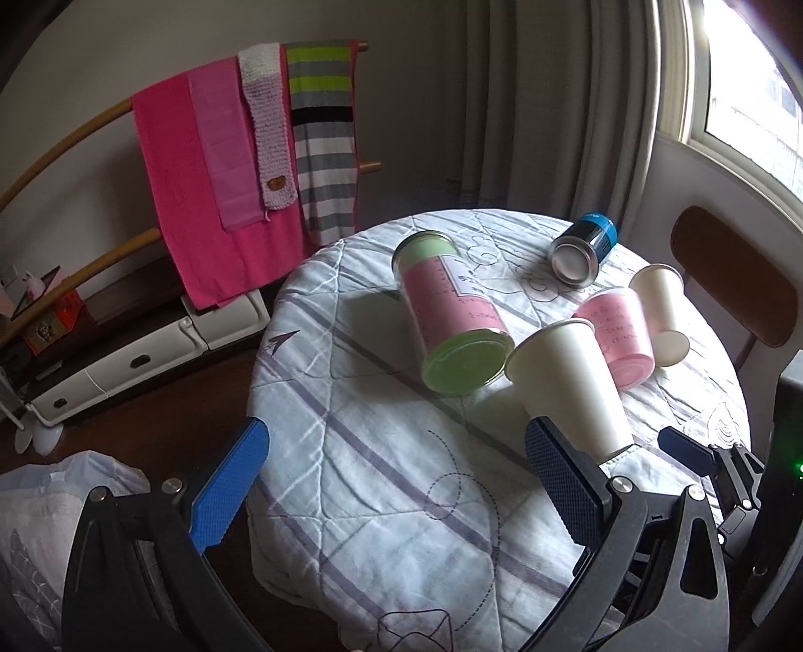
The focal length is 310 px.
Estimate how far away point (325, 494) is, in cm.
16.7
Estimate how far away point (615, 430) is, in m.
0.14
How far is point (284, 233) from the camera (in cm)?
94.5
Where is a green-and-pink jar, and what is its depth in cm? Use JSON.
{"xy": [452, 321], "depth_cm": 18.9}
